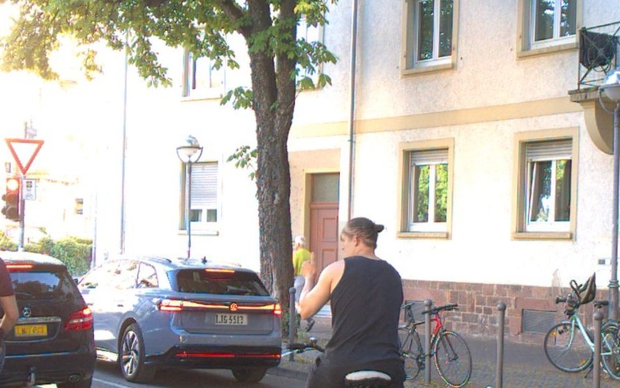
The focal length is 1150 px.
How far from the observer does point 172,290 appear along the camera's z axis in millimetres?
13944

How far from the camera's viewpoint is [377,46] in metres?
23.5

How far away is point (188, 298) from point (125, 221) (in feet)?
49.4

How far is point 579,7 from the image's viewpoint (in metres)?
19.4

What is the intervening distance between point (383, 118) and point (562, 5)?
15.0 ft

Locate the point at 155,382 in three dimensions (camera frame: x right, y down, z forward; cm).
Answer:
(-191, 223, 1420)

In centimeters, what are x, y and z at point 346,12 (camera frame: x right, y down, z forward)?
(77, -359, 2421)

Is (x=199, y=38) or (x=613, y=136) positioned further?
(x=199, y=38)

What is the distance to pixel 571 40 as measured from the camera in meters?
19.8

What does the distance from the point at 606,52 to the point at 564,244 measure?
3.27 meters

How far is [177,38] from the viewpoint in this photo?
73.7ft

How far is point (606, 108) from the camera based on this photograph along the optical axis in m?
18.1

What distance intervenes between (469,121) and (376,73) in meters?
2.80

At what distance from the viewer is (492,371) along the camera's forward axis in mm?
15494

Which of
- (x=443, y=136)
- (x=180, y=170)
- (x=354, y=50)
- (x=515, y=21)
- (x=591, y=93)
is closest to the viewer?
(x=591, y=93)

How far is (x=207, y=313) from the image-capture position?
1380 centimetres

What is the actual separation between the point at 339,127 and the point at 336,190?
249 centimetres

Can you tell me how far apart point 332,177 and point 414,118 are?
4.13 meters

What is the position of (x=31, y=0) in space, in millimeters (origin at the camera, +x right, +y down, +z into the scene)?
(-5140, -3394, 21547)

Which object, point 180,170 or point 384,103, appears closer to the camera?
point 384,103

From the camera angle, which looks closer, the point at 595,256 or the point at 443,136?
the point at 595,256

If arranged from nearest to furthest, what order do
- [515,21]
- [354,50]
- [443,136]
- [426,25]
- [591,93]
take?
[591,93] < [515,21] < [443,136] < [354,50] < [426,25]

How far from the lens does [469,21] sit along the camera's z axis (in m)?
21.6
